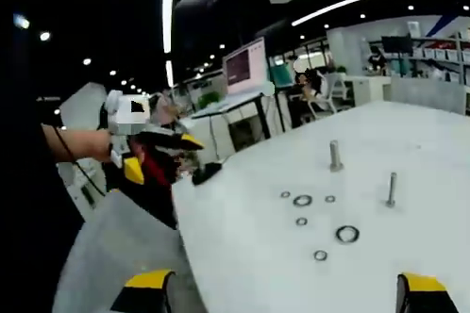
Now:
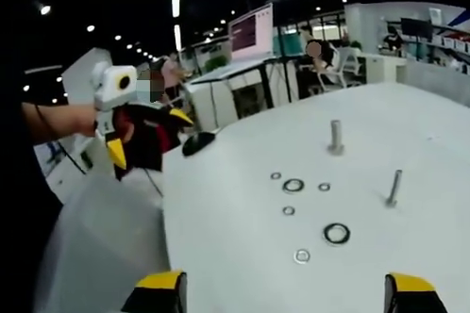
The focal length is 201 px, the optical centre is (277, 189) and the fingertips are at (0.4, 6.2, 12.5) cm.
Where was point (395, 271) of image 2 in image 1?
[407, 270]
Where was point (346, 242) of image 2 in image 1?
[357, 240]
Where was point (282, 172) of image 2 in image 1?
[291, 190]
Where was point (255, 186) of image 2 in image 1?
[265, 205]
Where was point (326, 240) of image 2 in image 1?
[339, 240]
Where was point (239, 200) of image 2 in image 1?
[253, 218]
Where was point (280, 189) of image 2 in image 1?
[291, 204]
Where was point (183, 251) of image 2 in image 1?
[205, 266]
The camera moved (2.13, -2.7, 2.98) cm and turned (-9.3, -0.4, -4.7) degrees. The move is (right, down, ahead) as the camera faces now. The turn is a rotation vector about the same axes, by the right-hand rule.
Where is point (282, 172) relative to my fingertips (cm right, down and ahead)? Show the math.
In image 1: (291, 190)
Lens distortion: too large to triangulate
Depth by eye ~ 35.7 cm
Right of the camera = (x - centre x) * depth / focal length = (282 - 277) * 35.7 / 201 = 0.9 cm
Down from the camera = (y - centre y) * depth / focal length = (172 - 189) * 35.7 / 201 = -3.0 cm
Offset = (right, down, depth) - fingertips = (0.9, -3.0, 35.7) - (0.4, 6.2, 12.5) = (0.5, -9.2, 23.2) cm
If I closed now, would that point be between the fingertips? no
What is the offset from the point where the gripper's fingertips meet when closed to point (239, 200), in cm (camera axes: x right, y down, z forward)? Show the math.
In image 1: (253, 218)
Lens distortion: small
With the camera's turn undone = (253, 218) rotated by (9.3, 0.4, 4.7) degrees = (254, 183)
Shift in y = 183 - 200 = -17 px
Pixels from centre = 183 - 189 = -6 px
Depth = (focal length * move down - pixels from centre * move ahead) / shift = (201 * (-2.7) - (-6) * 2.98) / (-17) = (-542.7 - (-17.88)) / (-17) = -524.82 / (-17) = 30.9 cm
Right of the camera = (x - centre x) * depth / focal length = (239 - 277) * 30.9 / 201 = -5.8 cm
Down from the camera = (y - centre y) * depth / focal length = (200 - 189) * 30.9 / 201 = 1.7 cm
Offset = (right, down, depth) - fingertips = (-5.8, 1.7, 30.9) - (0.4, 6.2, 12.5) = (-6.2, -4.5, 18.4) cm
If I closed now, would that point be between the fingertips? no
